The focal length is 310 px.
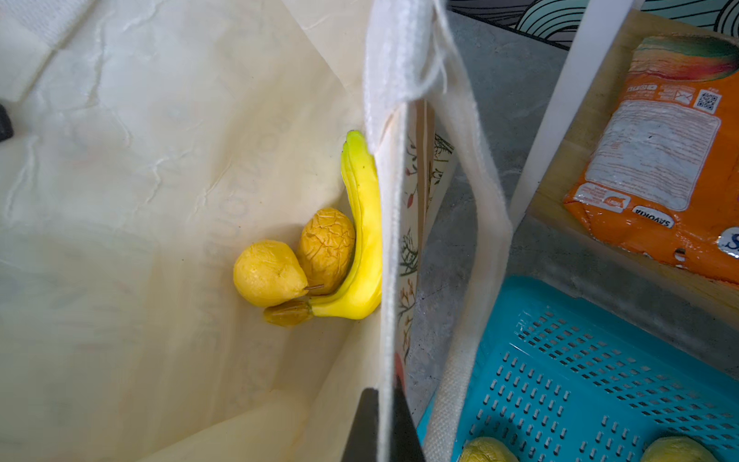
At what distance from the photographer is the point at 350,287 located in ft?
0.90

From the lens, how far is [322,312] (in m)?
0.28

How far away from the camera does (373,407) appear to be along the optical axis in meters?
0.08

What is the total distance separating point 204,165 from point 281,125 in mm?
69

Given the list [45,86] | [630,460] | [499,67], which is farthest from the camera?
[499,67]

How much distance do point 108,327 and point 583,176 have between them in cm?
34.0

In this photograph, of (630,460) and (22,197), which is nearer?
(22,197)

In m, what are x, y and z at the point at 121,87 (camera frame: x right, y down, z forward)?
(-0.144, -0.078, 0.186)

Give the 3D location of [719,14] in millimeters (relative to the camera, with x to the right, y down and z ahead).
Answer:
(403, -234, 339)

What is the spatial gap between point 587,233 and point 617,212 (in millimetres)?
20

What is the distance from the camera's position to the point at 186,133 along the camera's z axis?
0.742ft

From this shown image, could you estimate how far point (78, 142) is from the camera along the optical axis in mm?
188

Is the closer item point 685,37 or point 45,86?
point 45,86

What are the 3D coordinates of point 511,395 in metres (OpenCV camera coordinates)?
(0.147, 0.158, 0.318)

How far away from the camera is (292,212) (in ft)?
1.03

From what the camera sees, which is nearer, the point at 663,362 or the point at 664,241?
the point at 664,241

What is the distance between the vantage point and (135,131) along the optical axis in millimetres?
205

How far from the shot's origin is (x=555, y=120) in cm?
14.0

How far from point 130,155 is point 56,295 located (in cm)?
9.4

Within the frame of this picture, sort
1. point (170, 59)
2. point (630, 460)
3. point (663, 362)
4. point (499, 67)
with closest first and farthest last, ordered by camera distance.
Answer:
point (170, 59), point (663, 362), point (630, 460), point (499, 67)

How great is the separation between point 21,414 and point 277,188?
0.21 metres

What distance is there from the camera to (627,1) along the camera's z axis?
0.295 feet

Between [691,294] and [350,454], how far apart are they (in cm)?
22.8
